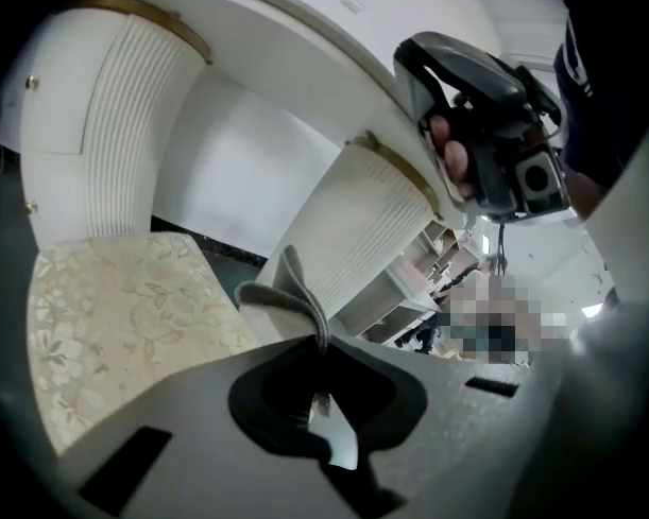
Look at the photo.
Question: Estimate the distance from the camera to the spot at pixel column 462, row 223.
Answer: 269 mm

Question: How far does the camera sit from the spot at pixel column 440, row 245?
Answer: 1213 mm

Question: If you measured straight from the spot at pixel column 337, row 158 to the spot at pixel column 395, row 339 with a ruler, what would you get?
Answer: 1651 mm

